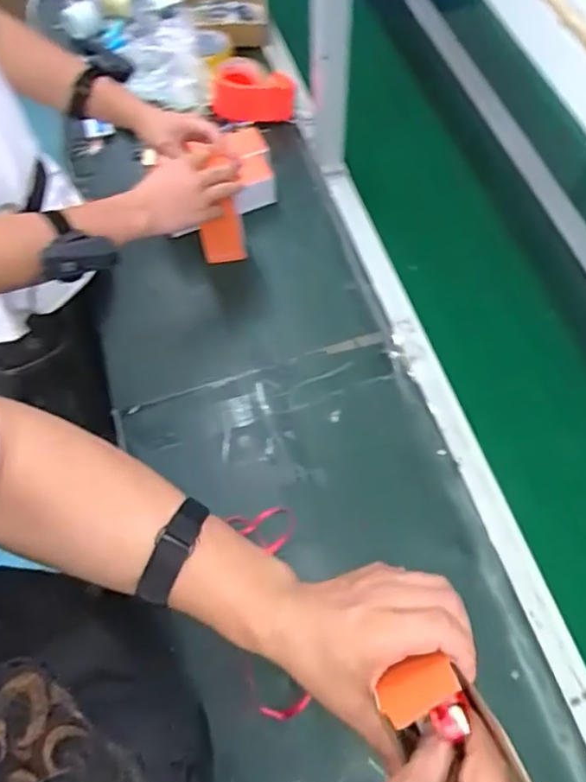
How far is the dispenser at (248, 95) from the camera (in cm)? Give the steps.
Endpoints: (210, 90), (295, 90)
Real size ≈ 15.4 cm
Size in the image = 295 − 210 = 85 px
Focal length ≈ 590 px
Depth = focal length × real size ÷ size in the image = 590 × 15.4 ÷ 85 = 106.9 cm
